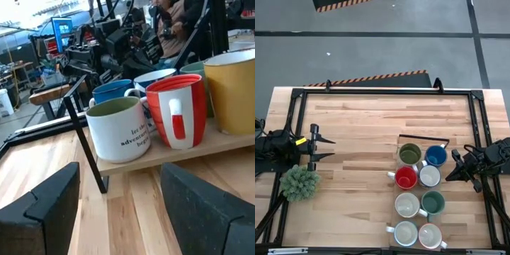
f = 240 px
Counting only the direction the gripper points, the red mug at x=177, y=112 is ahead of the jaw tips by 21.7 cm.
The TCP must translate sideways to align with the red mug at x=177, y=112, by 9.3 cm right.
